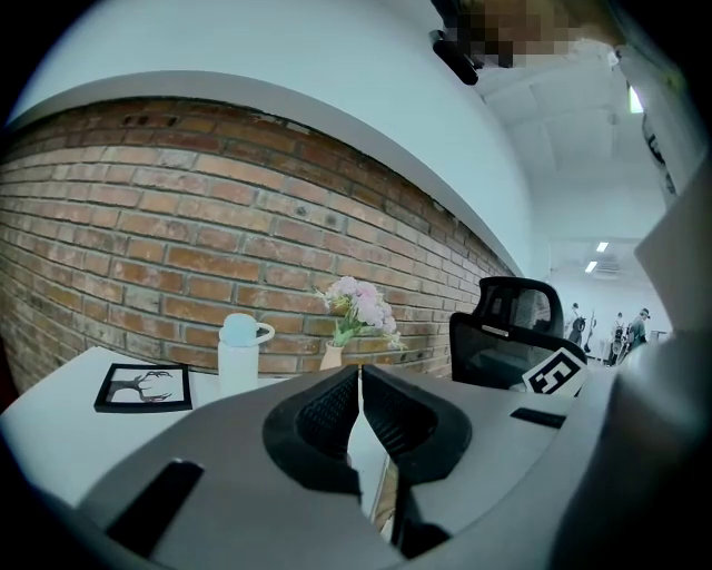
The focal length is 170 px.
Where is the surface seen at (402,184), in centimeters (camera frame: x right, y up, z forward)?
(16.4, 36.0, 54.7)

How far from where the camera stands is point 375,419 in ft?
0.262

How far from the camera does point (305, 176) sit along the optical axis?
1.282 feet

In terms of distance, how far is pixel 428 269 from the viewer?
25.46 inches

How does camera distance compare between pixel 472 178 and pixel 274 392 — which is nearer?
pixel 274 392

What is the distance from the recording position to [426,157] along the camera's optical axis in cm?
40.2

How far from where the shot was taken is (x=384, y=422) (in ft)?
0.239

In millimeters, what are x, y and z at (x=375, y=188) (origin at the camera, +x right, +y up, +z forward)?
(60, 304, 496)

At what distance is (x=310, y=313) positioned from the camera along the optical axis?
432mm

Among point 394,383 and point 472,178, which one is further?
point 472,178

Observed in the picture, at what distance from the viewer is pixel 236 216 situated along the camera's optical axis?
32.5cm

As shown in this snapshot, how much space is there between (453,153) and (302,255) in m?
0.624

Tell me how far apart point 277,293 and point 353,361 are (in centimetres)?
31.3

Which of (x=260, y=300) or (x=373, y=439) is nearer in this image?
(x=373, y=439)

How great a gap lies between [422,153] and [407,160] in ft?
0.157

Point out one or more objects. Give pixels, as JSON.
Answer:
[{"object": "red-brown brick wall", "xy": [166, 223]}]

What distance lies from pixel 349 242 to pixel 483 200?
63.4 centimetres

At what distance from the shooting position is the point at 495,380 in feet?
1.422
